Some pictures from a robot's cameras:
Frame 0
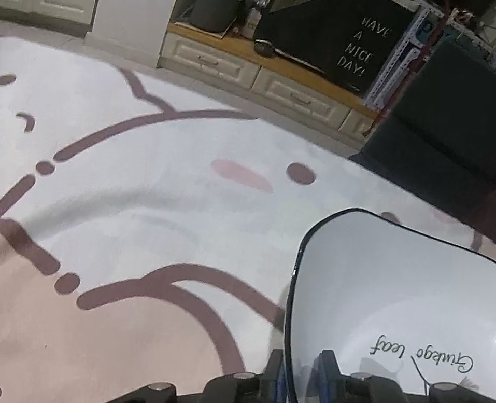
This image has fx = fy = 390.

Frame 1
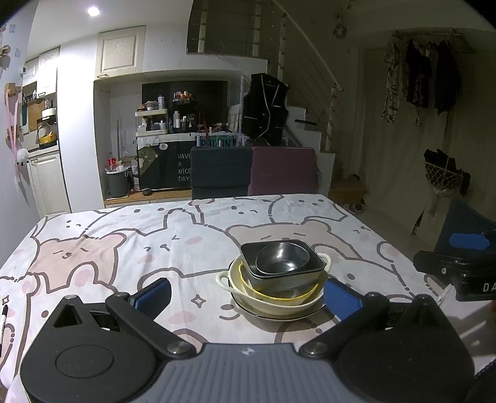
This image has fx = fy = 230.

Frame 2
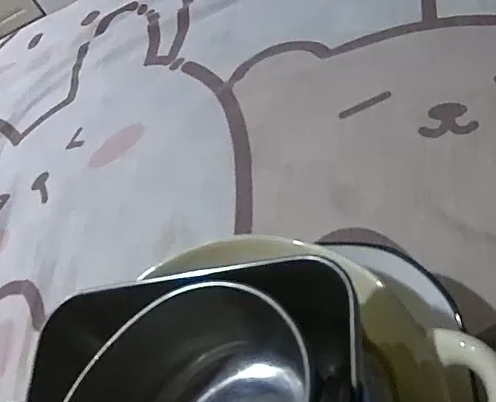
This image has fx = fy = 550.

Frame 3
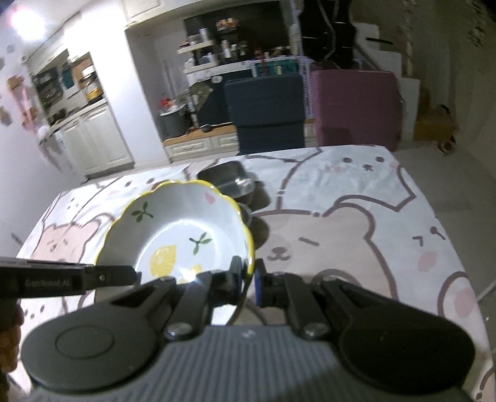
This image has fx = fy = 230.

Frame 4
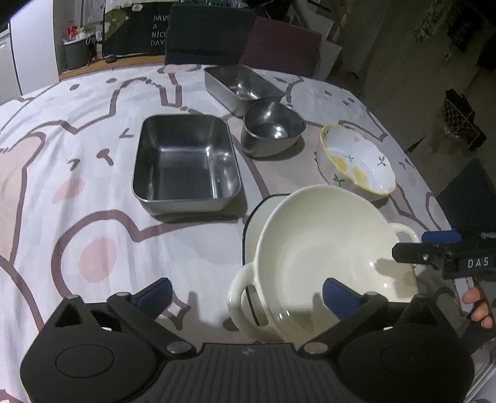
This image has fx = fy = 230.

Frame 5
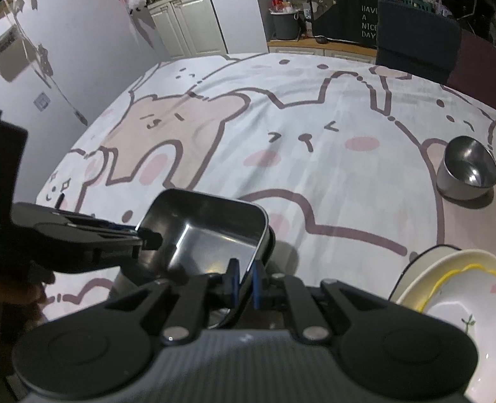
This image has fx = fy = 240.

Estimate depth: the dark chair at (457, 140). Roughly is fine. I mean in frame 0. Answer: roughly 0.9 m
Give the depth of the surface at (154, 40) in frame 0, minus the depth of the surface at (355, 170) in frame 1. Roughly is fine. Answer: -1.3 m
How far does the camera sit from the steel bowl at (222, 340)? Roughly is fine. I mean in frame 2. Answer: roughly 0.2 m
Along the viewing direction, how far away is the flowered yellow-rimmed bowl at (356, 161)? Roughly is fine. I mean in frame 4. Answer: roughly 0.4 m
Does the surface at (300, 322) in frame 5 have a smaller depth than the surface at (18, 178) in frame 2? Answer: yep
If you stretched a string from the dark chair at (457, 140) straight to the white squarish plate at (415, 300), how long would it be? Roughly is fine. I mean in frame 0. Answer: roughly 0.9 m
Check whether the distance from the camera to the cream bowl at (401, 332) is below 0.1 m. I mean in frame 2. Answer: nope
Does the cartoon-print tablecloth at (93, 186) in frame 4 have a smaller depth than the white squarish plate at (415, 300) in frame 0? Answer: nope
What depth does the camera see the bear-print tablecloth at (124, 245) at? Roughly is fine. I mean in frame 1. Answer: roughly 0.6 m
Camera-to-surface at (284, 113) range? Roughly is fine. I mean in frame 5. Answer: roughly 0.4 m
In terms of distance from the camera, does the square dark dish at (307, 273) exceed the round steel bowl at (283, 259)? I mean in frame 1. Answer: nope
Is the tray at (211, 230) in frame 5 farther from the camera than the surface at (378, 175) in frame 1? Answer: nope
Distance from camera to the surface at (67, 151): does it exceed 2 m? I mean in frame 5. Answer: nope
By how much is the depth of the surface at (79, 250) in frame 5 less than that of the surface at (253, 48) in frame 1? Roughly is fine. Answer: 1.7 m
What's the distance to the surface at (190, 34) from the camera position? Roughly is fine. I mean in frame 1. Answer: roughly 1.5 m
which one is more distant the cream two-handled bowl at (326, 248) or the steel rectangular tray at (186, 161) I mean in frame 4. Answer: the steel rectangular tray
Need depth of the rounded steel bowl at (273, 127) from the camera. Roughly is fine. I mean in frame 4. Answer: roughly 0.3 m
